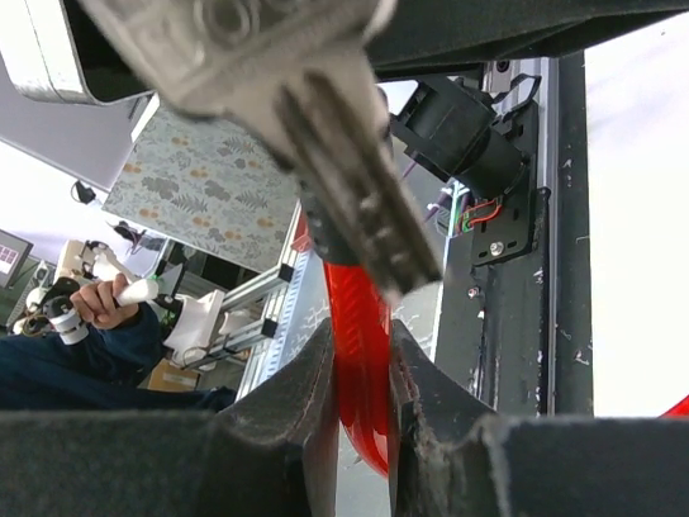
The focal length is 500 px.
Pixel column 474, row 208 has a depth from the camera of 0.546 m.
The camera sees pixel column 188, row 338 at a depth of 1.042 m.
From where the picture was taken, pixel column 445, row 383 is about 0.091 m away.
Pixel column 8, row 171 and pixel column 445, row 383 are 3.379 m apart.
Pixel column 551, row 300 and pixel column 361, row 346 are 0.363 m apart.
Between pixel column 361, row 346 and pixel column 8, row 171, the one that lies farther from the camera is pixel column 8, row 171.
In the comparison between pixel column 60, row 202 and pixel column 551, row 300, the closer to the camera is pixel column 551, row 300.
